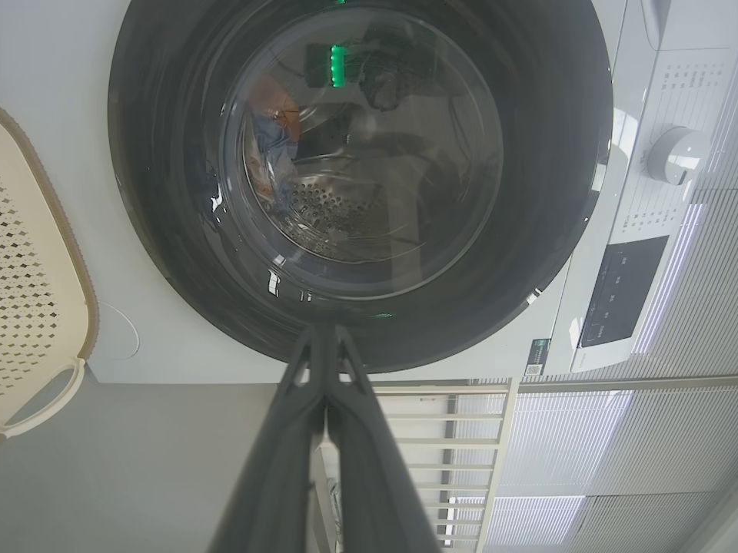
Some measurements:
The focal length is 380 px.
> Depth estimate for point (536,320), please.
47 cm.
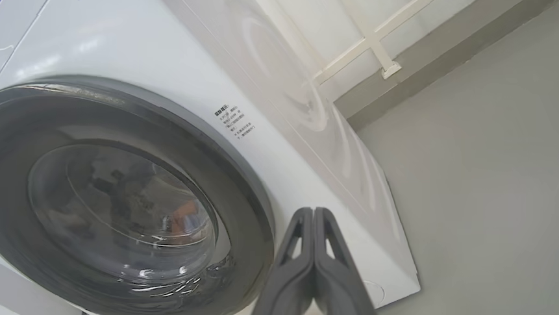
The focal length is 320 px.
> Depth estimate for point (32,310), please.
149 cm.
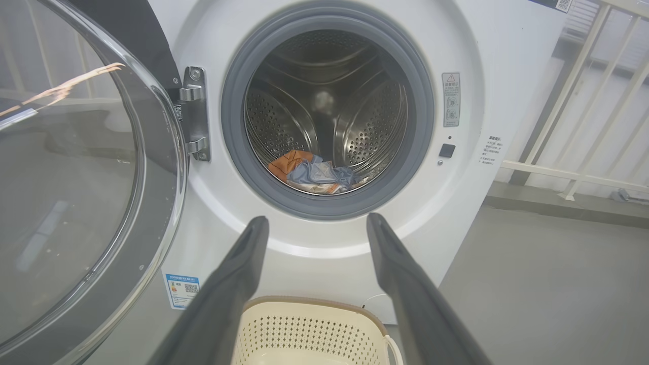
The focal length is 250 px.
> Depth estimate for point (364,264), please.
48 cm.
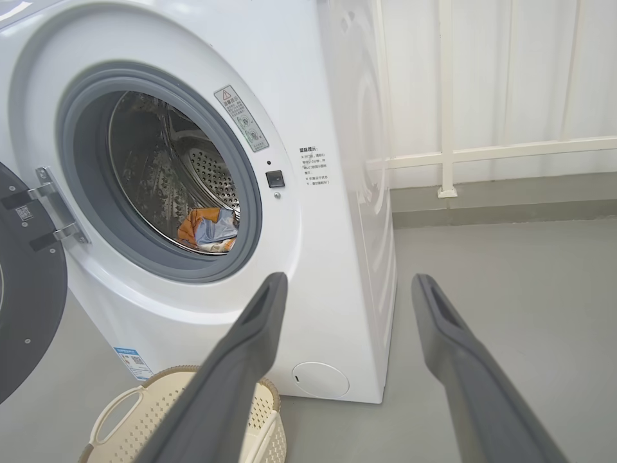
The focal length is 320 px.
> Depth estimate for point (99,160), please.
53 cm.
